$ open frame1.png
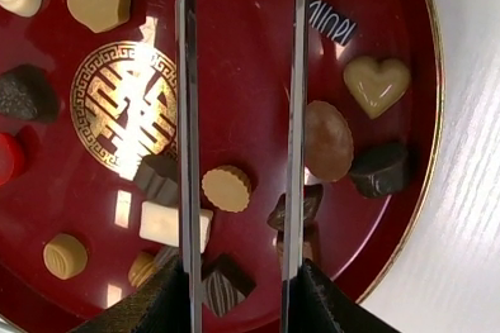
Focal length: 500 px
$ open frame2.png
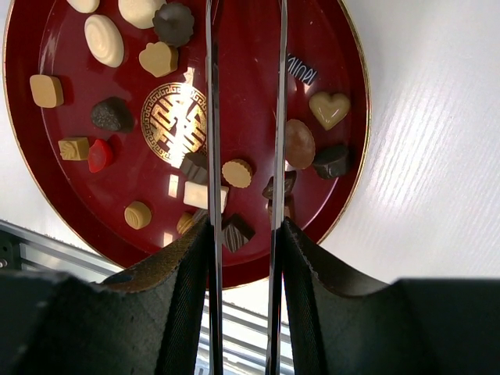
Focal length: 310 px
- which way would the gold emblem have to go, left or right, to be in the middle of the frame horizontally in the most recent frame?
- right
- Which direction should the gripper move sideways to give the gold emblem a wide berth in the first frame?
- right
